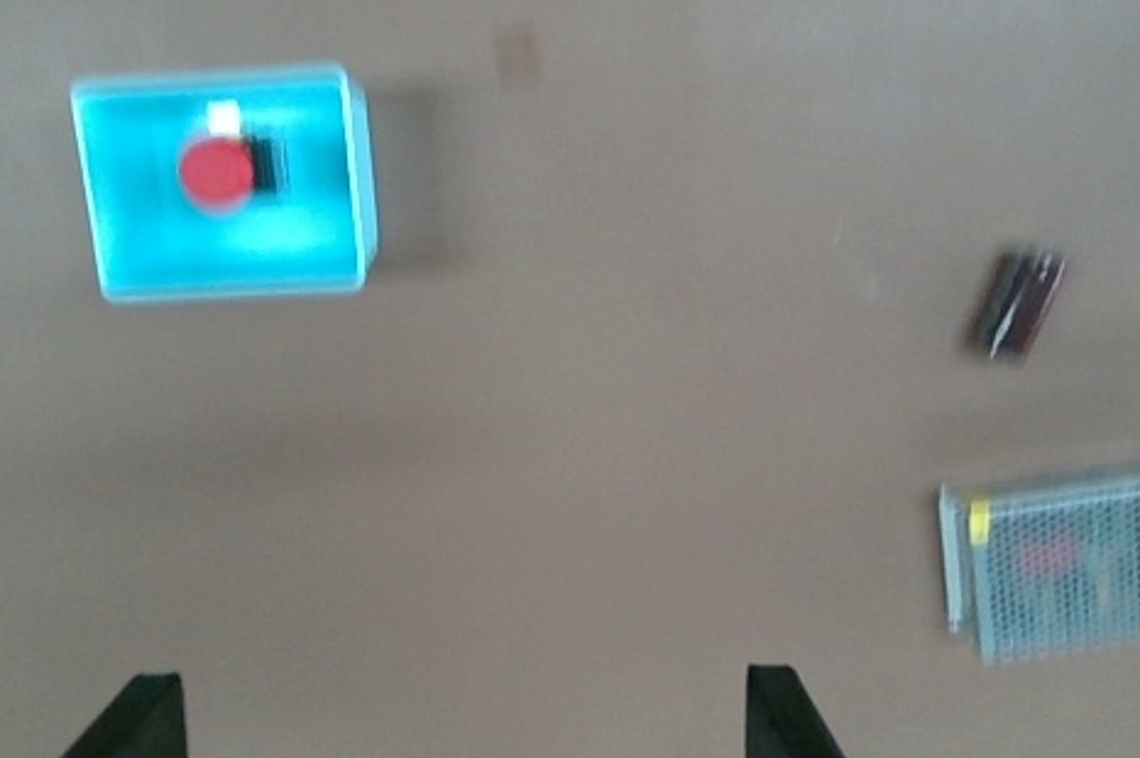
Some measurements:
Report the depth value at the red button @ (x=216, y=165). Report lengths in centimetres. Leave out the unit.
47.8
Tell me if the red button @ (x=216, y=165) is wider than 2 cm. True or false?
true
